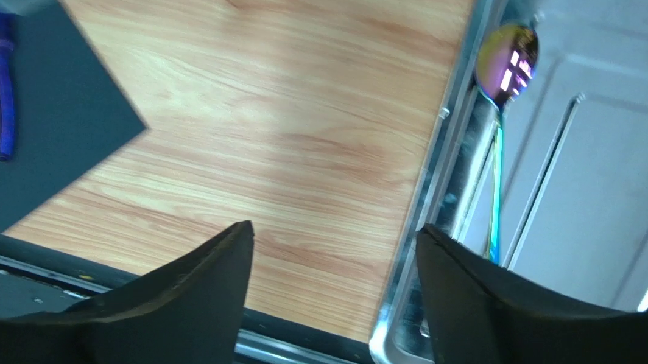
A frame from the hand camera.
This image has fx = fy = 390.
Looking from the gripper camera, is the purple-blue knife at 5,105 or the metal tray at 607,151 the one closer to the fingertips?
metal tray
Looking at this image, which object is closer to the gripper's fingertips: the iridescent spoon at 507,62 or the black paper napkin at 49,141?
iridescent spoon
